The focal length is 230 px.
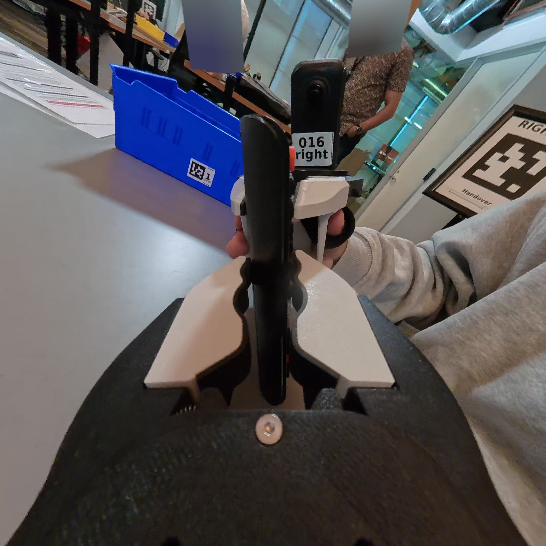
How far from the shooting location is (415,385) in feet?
0.204

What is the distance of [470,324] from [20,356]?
364 mm

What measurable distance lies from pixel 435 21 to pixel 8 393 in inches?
179.63

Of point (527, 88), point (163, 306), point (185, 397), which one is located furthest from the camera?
point (527, 88)

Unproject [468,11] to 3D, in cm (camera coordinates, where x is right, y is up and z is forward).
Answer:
(210.9, 282.0, 247.1)

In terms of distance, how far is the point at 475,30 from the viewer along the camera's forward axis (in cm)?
295.7

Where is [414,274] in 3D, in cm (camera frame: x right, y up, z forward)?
(20.5, -0.2, 33.1)

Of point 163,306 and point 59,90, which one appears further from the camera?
point 59,90

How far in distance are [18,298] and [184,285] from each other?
0.361ft

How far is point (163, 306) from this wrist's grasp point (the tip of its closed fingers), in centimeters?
11.3

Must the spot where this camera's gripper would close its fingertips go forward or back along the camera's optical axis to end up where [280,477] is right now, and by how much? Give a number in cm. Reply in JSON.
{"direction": "back", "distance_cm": 10.1}

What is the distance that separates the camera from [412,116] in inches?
172.32

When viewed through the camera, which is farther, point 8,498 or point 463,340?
point 463,340

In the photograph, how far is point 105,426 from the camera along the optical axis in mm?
54

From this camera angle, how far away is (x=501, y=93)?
2.366m

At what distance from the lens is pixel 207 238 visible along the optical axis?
0.301 meters

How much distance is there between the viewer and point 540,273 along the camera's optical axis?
0.207m

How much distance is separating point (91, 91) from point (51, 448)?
652mm

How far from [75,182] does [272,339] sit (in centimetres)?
28.8

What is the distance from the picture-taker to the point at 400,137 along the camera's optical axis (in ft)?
14.626

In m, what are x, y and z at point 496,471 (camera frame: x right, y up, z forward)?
(0.173, -0.153, 0.177)

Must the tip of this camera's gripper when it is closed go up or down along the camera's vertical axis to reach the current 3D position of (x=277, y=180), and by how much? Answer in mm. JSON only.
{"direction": "up", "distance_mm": 28}

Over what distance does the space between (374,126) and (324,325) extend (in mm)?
2149

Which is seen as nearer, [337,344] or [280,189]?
[337,344]

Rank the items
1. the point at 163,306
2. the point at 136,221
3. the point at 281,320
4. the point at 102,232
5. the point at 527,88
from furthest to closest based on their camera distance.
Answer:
1. the point at 527,88
2. the point at 136,221
3. the point at 102,232
4. the point at 163,306
5. the point at 281,320

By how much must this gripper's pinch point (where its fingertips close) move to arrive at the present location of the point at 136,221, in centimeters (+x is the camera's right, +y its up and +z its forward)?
(-15.3, 4.9, 11.5)

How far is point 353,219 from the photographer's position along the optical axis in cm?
17.0
